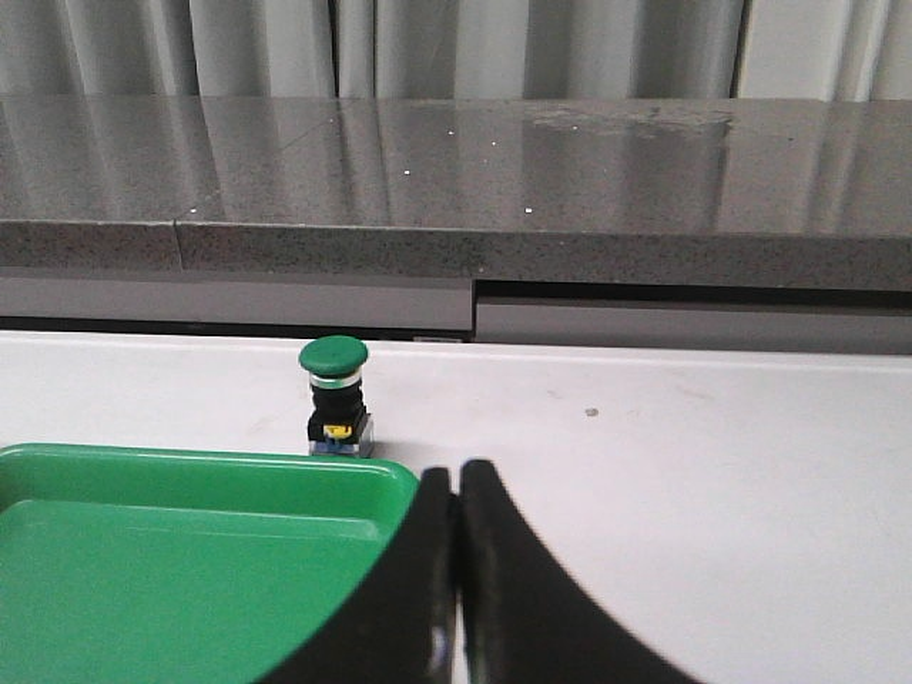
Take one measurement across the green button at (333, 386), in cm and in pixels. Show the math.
True span ~ 6.6 cm
Edges: (333, 337), (333, 453)
Span in the image = 453 - 337 = 116 px
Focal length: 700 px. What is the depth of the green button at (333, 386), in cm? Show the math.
Depth = focal length * true span / span in the image = 700 * 6.6 / 116 = 39.8 cm
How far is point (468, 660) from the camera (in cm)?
9.4
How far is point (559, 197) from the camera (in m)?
0.581
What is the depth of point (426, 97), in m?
1.027
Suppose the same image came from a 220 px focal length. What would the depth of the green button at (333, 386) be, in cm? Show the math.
Depth = focal length * true span / span in the image = 220 * 6.6 / 116 = 12.5 cm
